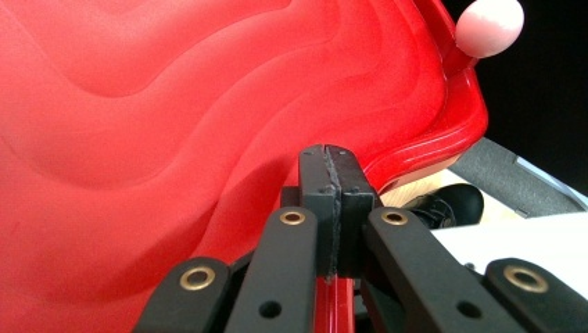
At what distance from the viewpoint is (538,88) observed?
1.051 meters

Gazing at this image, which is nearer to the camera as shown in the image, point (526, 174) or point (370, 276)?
point (370, 276)

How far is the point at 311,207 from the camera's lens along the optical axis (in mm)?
81

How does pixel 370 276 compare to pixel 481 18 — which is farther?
pixel 481 18

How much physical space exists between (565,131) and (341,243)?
1469 millimetres

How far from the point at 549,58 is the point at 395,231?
1.266 meters

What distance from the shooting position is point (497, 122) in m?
1.236

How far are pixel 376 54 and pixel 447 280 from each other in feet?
0.447

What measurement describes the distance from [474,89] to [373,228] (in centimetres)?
14.2

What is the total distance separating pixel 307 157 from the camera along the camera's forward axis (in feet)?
0.338

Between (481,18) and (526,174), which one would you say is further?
(526,174)

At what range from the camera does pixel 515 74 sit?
105.2 centimetres

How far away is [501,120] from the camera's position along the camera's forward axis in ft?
3.990

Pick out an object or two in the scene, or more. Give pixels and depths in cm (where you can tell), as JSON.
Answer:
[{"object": "pink knob", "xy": [488, 25], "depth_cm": 15.0}, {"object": "red wavy lid", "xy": [172, 139]}]

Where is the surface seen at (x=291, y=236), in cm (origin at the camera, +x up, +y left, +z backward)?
(-1.6, 0.1, -6.7)

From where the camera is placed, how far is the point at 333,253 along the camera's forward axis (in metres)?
0.085

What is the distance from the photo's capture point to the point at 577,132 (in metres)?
1.117

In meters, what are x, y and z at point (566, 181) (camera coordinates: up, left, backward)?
(-0.063, -1.189, -1.304)
